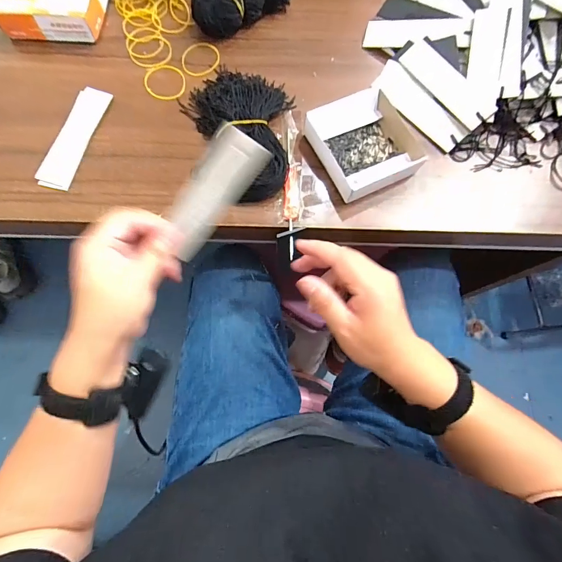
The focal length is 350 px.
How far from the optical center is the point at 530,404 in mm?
1100

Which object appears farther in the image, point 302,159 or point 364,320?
point 302,159

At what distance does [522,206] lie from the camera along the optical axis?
1.331 feet

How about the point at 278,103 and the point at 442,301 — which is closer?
the point at 278,103

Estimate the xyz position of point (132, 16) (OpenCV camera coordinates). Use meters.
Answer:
(-0.187, -0.334, 0.437)

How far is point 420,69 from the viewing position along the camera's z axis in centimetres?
40.9

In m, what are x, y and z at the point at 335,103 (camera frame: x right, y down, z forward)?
(0.061, -0.198, 0.388)

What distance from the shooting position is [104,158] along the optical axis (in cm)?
39.0

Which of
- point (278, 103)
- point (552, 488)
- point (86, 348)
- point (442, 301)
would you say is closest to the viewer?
point (86, 348)

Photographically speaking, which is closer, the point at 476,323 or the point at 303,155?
the point at 303,155

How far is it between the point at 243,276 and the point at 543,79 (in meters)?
0.419

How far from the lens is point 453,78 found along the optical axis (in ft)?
1.308

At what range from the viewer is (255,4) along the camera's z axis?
16.79 inches

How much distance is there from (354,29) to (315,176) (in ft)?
0.705

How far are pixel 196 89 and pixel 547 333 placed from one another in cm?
121.0

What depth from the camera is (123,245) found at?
28.2 cm

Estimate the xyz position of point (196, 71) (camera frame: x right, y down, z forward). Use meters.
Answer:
(-0.102, -0.255, 0.422)

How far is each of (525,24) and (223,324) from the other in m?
0.491

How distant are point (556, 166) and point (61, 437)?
0.587 m

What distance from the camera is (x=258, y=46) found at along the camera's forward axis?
43.3cm

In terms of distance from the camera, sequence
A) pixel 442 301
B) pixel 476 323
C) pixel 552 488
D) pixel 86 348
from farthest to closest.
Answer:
pixel 476 323 > pixel 442 301 > pixel 552 488 > pixel 86 348

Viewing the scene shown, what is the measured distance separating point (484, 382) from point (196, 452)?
3.423 ft

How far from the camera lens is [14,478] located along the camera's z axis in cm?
29.4
